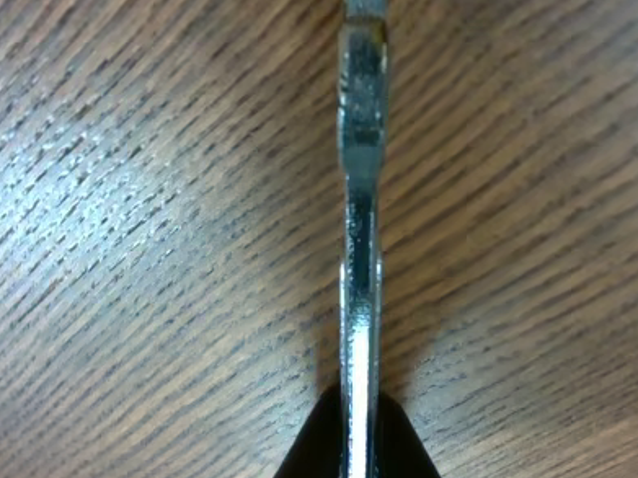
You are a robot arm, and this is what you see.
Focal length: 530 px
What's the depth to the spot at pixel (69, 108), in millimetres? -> 72 mm.
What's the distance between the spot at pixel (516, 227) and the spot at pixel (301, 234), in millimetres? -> 32 mm.
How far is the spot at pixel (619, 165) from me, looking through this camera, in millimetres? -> 70 mm.
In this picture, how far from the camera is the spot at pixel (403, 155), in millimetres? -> 72 mm.
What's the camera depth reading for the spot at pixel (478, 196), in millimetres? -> 74 mm.
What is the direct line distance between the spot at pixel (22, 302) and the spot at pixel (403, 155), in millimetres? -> 66 mm.
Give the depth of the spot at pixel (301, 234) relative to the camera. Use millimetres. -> 79 mm.
